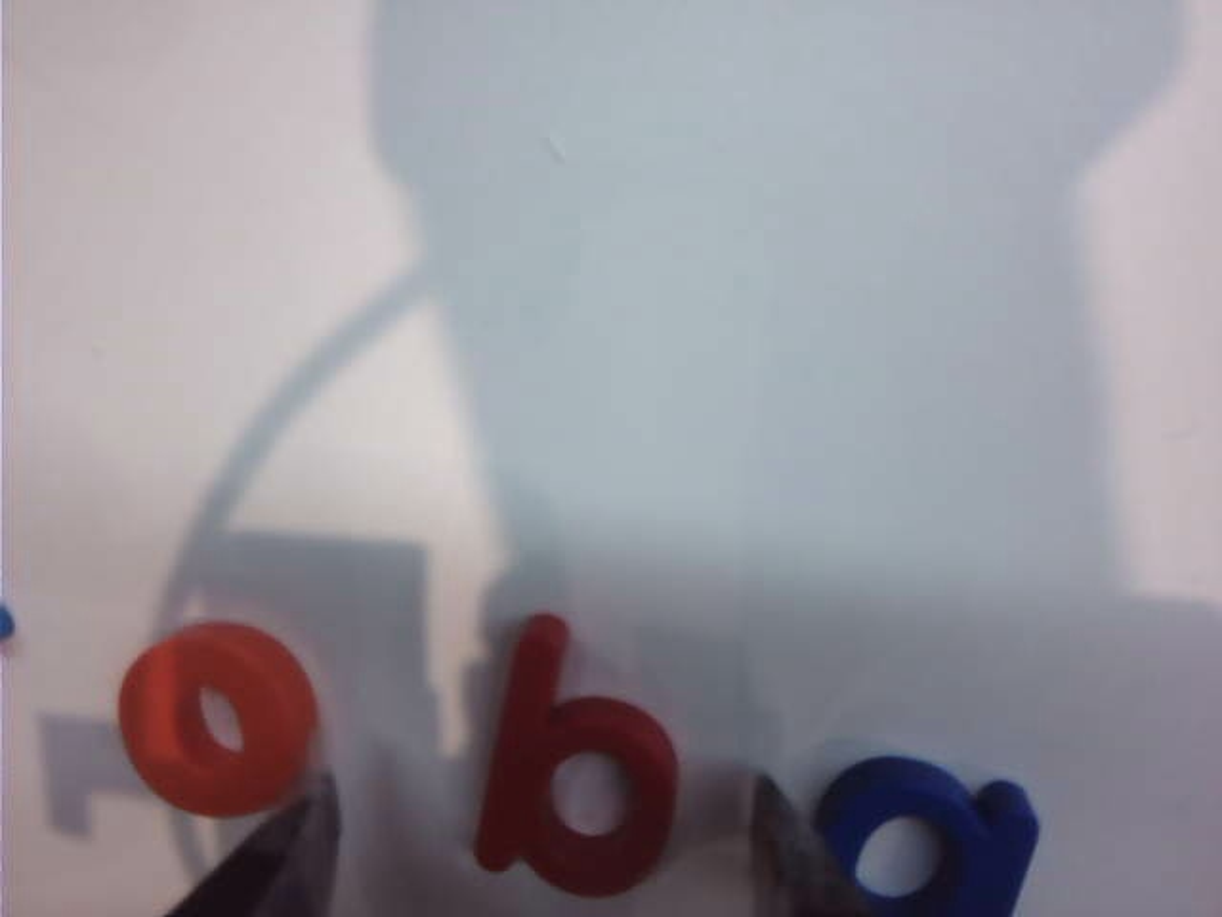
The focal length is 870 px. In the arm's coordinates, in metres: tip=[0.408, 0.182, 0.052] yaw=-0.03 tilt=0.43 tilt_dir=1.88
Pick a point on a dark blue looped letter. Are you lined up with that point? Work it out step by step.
Dark blue looped letter: at (986, 831)
Spot straight below the gripper: (557, 759)
Error right in the picture ≈ 0.049 m
Error up in the picture ≈ -0.005 m
Picture right, in the arm's axes = (cos(yaw), sin(yaw)) = (cos(-0.03), sin(-0.03)) = (1.000, -0.030)
Picture up, in the arm's axes = (-sin(yaw), cos(yaw)) = (0.030, 1.000)
Move = error right × picture right + error up × picture up = 0.049 × (1.000, -0.030) + (-0.005) × (0.030, 1.000) = (0.049, -0.006) m
Goal = tip + move = (0.408, 0.182) + (0.049, -0.006) = (0.457, 0.176) m
Length of the move = √(0.049² + (-0.006)²) = 0.049 m
Lined up (within 0.02 m)? 0.049 ≥ 0.02, so no
